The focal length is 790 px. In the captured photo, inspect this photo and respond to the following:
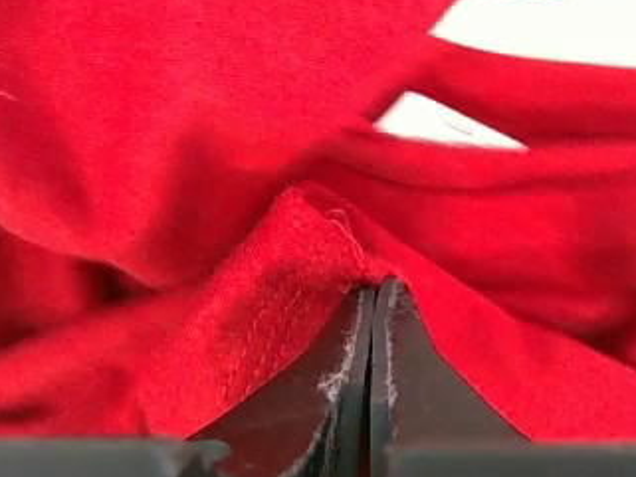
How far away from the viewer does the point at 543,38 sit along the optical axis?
0.571ft

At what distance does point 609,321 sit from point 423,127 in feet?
0.215

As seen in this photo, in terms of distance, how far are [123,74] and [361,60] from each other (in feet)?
0.141

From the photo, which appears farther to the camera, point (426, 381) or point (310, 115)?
point (310, 115)

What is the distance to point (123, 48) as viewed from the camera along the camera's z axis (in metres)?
0.144

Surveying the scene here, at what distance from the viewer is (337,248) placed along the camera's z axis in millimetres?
165

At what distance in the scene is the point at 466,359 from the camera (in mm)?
173

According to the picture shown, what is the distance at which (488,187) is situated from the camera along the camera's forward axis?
18.0 cm

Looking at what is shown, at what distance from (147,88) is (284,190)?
39 mm

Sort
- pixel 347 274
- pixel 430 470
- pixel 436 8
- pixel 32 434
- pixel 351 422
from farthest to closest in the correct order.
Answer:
pixel 32 434
pixel 347 274
pixel 436 8
pixel 351 422
pixel 430 470

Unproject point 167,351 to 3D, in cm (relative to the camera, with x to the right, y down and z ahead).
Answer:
(-3.2, 2.5, 17.8)

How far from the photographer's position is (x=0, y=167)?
0.471 ft

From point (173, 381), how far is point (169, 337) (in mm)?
11

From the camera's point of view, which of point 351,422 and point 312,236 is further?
point 312,236

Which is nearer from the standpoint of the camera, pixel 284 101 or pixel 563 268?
pixel 284 101

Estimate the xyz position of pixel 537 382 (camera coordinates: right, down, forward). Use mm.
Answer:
(50, 33, 176)

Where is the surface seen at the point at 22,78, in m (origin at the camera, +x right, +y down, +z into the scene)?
(-0.052, -0.029, 0.144)

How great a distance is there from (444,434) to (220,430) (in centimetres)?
2.3

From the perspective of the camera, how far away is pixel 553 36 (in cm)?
17.4

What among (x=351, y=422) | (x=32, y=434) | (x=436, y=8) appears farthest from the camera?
(x=32, y=434)

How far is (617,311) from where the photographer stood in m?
0.182

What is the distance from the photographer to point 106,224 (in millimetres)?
150

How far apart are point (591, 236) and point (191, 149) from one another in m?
0.095
